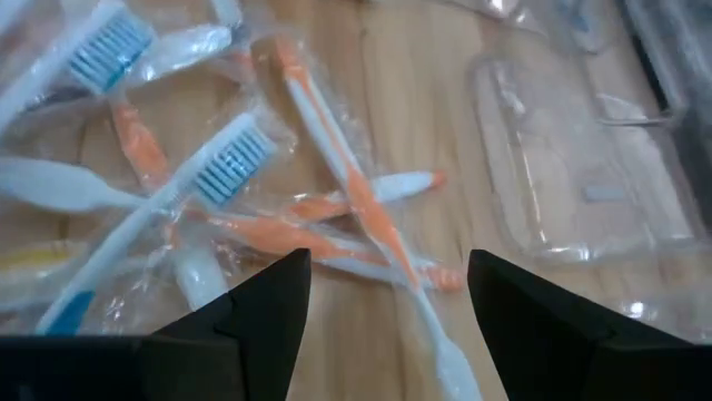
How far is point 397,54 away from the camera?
8.46 inches

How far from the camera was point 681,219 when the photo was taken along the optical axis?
0.292 meters

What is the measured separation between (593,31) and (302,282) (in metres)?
0.393

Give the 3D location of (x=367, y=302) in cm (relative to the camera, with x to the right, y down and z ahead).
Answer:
(0.5, 4.2, 15.3)

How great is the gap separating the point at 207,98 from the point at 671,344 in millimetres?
162

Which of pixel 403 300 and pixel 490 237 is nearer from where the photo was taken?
pixel 403 300

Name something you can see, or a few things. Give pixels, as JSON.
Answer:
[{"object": "clear bin", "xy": [579, 167]}]

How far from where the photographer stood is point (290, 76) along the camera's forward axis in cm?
16.5

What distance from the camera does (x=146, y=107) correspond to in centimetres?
13.6

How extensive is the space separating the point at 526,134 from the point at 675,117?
8.46 inches

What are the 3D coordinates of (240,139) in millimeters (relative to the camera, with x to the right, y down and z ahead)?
(-36, -19, 111)

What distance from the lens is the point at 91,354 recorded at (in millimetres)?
36

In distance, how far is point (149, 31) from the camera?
0.122 meters

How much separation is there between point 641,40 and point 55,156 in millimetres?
490

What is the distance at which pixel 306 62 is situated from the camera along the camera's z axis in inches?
7.19

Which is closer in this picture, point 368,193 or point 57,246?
point 57,246

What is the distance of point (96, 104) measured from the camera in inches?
4.53

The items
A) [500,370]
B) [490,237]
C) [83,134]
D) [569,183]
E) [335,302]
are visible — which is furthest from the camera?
[569,183]
